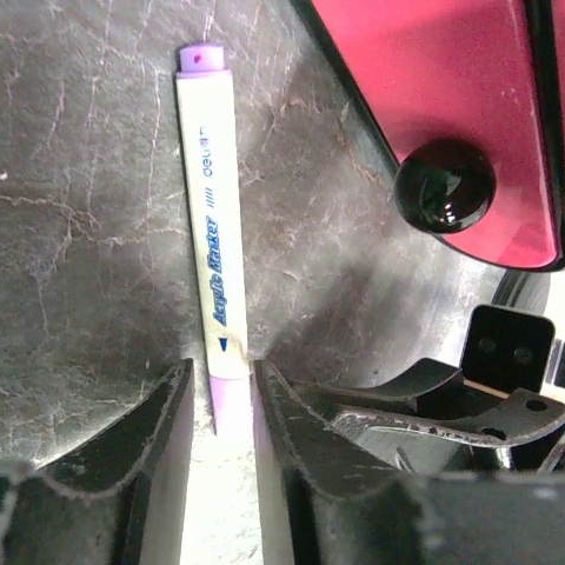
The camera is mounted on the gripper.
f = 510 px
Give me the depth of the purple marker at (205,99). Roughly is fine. 5 inches
